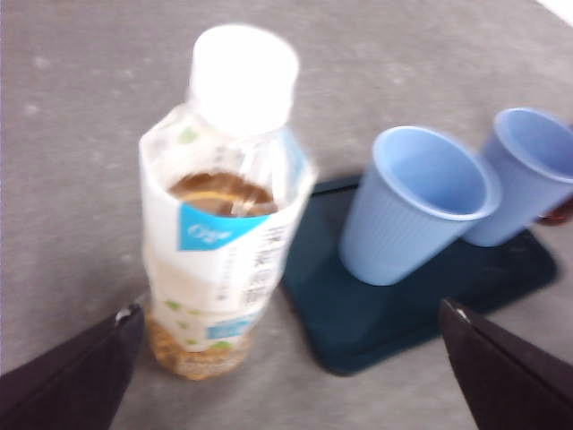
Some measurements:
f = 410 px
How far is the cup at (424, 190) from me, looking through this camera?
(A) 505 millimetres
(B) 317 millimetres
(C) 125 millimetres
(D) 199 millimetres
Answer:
B
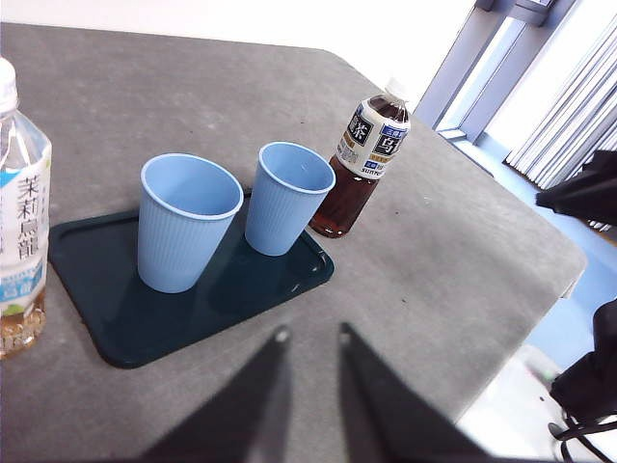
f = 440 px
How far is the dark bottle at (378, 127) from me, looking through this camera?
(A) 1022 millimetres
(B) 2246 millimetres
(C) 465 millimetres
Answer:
C
